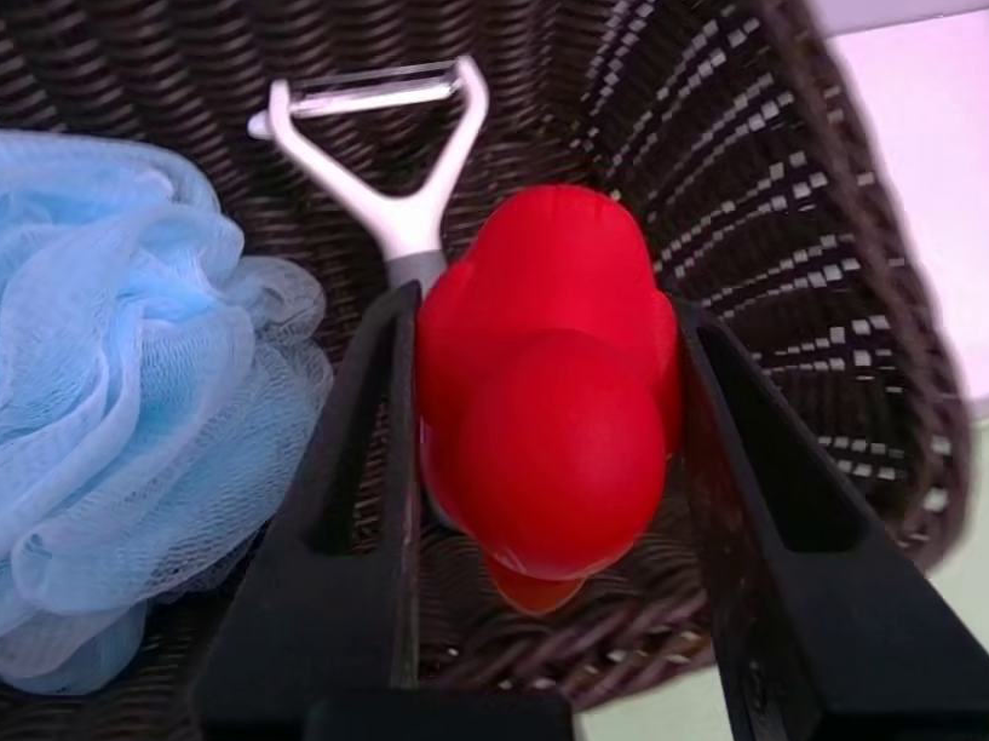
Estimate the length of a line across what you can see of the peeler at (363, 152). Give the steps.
Real span ≈ 6.3 cm
Edges: (250, 121), (458, 178)
Apparent span = sqrt((458 - 250)^2 + (178 - 121)^2) = 216 px
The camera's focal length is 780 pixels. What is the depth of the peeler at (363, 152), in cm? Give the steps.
Depth = focal length * real span / apparent span = 780 * 6.3 / 216 = 22.8 cm
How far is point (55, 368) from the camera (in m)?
0.146
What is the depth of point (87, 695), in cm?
18.4
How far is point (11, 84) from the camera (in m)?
0.207
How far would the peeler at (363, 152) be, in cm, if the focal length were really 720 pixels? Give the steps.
Depth = focal length * real span / apparent span = 720 * 6.3 / 216 = 21.0 cm
